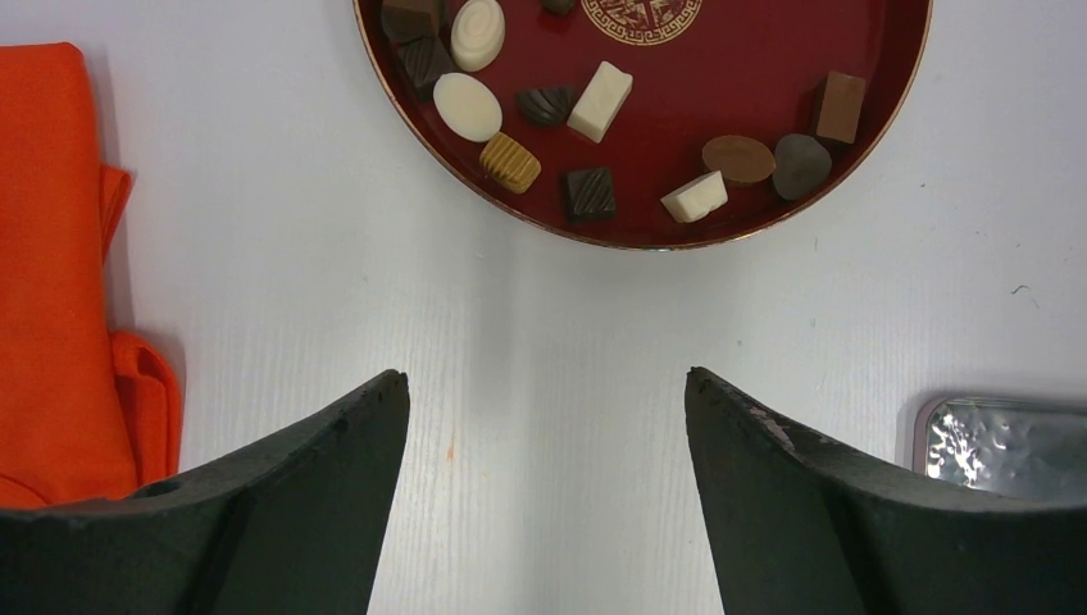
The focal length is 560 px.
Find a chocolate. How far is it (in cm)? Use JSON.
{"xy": [600, 101], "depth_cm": 28.4}
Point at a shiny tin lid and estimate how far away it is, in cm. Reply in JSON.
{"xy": [1013, 442], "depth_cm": 30.7}
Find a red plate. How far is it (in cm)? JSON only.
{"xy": [758, 65], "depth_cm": 30.5}
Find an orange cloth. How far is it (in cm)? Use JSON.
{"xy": [57, 256], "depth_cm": 26.2}
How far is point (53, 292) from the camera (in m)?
0.261
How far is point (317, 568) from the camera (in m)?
0.089
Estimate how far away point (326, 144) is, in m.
0.292
